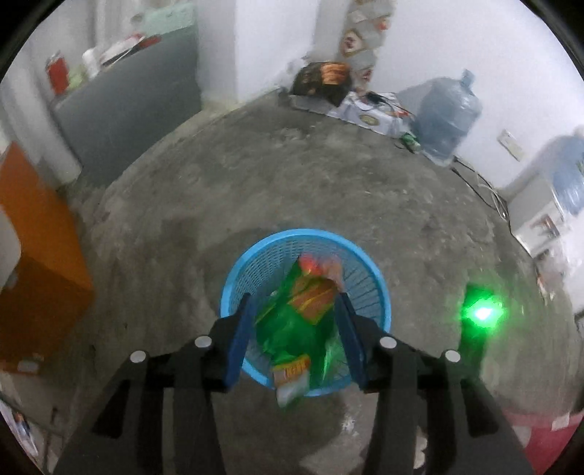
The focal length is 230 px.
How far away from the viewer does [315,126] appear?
80.9cm

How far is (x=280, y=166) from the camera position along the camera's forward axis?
26.99 inches

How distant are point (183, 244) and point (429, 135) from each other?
3.451 ft

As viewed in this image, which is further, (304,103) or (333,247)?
(304,103)

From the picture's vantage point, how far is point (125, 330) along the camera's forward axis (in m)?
0.420

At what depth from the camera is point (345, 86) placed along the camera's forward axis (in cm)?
67.6

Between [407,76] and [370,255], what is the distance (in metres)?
0.924

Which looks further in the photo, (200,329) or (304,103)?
(304,103)

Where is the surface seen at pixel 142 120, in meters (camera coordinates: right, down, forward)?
(-0.528, -0.451, 0.581)

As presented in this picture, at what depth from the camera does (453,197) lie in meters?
0.750

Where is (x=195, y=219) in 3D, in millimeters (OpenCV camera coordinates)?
(-259, -74, 572)

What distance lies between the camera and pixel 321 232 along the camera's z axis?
1.155 feet

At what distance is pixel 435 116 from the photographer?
0.702 m

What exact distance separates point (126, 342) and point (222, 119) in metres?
0.849

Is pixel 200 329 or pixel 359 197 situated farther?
pixel 359 197

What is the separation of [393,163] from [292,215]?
1.603ft

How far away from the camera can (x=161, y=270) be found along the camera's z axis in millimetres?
500

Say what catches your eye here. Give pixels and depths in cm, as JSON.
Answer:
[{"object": "blue basket", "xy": [234, 277], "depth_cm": 30.5}]
